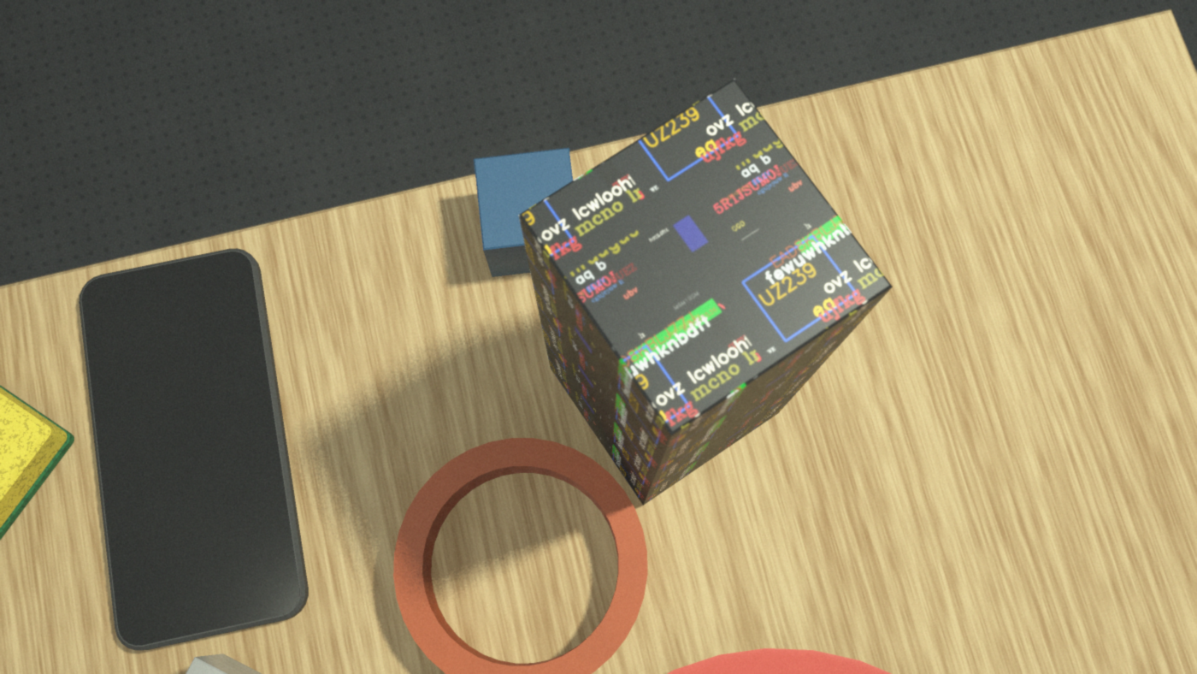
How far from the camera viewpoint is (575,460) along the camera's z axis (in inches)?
17.66

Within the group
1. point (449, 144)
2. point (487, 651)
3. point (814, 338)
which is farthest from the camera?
point (449, 144)

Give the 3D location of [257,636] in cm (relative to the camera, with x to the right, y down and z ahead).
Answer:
(-13.7, 12.0, 45.6)

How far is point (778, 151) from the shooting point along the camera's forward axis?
297mm

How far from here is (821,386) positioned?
480 millimetres

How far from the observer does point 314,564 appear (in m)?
0.463

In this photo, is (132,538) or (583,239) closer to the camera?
(583,239)

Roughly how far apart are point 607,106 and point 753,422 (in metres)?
0.888

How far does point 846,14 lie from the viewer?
1292 millimetres

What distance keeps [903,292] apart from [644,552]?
16.1 centimetres

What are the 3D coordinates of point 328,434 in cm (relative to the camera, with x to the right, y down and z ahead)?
(-11.3, 4.1, 47.5)

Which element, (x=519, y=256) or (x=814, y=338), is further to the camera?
(x=519, y=256)

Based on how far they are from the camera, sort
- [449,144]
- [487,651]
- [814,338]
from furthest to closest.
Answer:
[449,144], [487,651], [814,338]

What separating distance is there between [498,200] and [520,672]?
18.4 centimetres

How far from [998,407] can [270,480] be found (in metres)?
0.303

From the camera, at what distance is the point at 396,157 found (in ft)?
4.107

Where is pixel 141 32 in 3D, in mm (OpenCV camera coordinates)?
(-517, -344, 1288)

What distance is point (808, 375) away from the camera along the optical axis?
384 millimetres

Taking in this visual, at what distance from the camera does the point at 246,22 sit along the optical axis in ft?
4.234

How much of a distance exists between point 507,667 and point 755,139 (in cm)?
23.3

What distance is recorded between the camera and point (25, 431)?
0.452m

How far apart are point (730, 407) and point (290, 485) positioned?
0.226m

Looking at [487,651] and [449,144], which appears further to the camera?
[449,144]
